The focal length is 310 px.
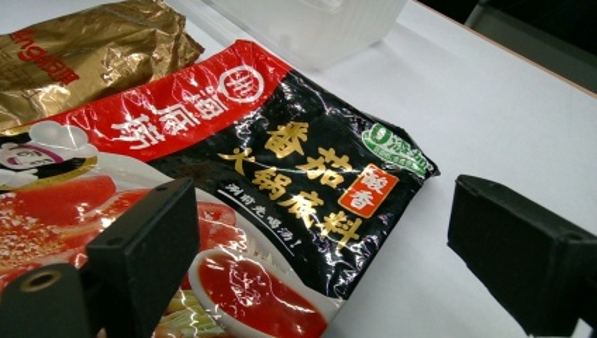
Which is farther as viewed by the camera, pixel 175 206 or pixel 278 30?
pixel 278 30

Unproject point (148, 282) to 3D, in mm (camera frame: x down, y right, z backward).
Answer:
(23, -31, -63)

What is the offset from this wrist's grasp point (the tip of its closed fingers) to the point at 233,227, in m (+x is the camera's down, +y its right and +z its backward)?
(0.016, -0.033, -0.003)

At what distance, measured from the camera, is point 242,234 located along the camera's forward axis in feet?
0.38

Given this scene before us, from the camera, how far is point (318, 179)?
0.494ft

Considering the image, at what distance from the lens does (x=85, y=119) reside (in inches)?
5.20

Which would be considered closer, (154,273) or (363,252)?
(154,273)

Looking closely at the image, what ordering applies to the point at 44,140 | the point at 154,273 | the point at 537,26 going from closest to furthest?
the point at 154,273
the point at 44,140
the point at 537,26

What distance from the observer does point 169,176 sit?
12.7 centimetres

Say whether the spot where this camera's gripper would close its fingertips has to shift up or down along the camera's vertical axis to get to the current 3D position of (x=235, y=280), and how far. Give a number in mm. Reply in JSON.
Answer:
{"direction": "down", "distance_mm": 31}

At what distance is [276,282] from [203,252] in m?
0.03

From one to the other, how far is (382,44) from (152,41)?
223mm

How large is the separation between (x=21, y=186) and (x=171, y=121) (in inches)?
2.61

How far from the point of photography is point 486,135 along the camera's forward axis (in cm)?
24.7

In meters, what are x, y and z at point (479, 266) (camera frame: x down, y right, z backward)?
(0.027, 0.049, -0.083)

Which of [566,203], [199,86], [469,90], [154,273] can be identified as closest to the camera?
[154,273]

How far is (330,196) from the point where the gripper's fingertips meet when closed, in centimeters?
3.3

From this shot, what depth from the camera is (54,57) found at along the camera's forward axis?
153 millimetres

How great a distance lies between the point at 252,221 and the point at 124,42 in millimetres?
121

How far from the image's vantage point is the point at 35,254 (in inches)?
3.41

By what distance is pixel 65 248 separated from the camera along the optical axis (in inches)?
3.53

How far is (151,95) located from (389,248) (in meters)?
0.15

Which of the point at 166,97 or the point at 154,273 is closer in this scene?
the point at 154,273

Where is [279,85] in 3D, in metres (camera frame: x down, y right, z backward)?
(-0.050, -0.011, -0.183)

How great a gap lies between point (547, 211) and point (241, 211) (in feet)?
0.32

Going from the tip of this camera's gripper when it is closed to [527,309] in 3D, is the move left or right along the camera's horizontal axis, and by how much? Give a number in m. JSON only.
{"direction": "right", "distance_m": 0.042}

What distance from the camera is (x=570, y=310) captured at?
6.2cm
